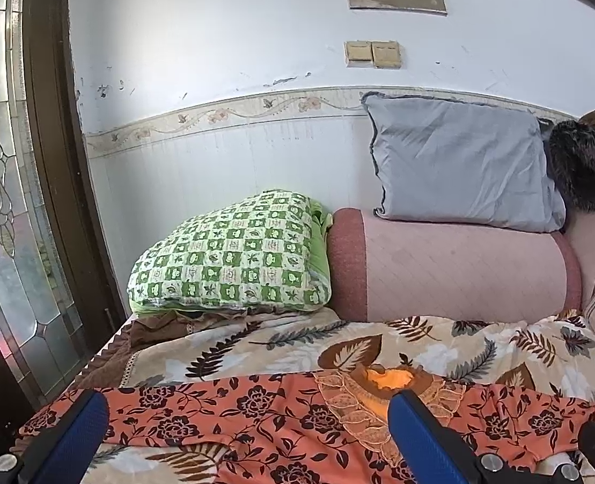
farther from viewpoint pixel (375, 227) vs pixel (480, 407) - Pixel (375, 227).
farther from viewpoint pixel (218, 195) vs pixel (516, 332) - Pixel (218, 195).
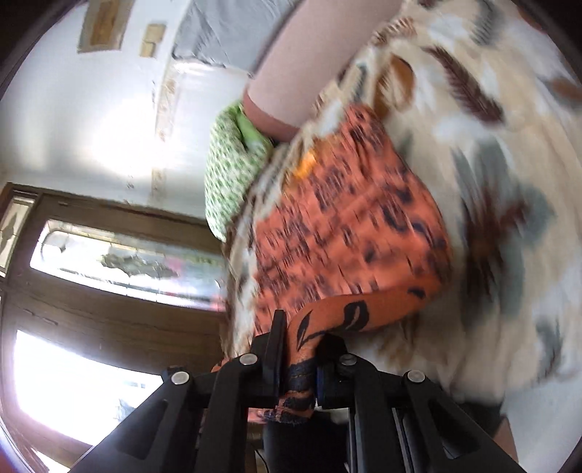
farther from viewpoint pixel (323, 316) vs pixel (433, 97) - Pixel (433, 97).
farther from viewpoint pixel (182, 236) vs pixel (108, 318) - Pixel (182, 236).
